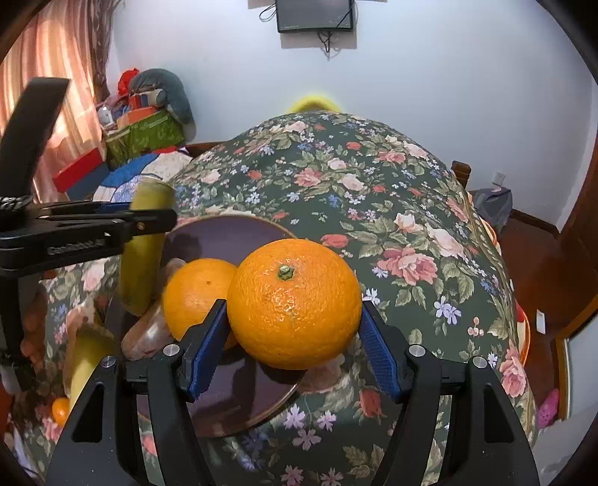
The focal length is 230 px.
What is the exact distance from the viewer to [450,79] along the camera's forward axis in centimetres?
75.4

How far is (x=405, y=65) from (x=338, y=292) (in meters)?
1.329

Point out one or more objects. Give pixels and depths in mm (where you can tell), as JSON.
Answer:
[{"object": "small orange fruit", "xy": [60, 409]}, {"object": "dark floral cloth", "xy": [374, 209], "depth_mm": 278}]

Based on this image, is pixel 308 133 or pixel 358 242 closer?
pixel 358 242

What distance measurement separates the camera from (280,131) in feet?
1.498

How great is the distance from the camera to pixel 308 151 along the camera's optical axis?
0.402m

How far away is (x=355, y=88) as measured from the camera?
3.288ft

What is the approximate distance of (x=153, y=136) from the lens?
1.189m

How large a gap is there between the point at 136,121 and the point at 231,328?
5.213ft

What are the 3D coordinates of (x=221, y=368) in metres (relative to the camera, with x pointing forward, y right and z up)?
(0.139, -0.049, -0.083)

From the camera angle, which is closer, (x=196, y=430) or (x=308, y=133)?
(x=196, y=430)

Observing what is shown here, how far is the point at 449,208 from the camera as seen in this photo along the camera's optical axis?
0.300m

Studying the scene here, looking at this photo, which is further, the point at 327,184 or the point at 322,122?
the point at 322,122

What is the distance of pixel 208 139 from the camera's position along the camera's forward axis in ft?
4.830

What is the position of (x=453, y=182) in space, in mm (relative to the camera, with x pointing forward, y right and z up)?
(354, 311, 126)

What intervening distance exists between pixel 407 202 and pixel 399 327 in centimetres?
19.0

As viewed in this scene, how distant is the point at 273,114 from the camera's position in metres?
1.243

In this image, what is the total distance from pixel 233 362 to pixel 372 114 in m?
1.344
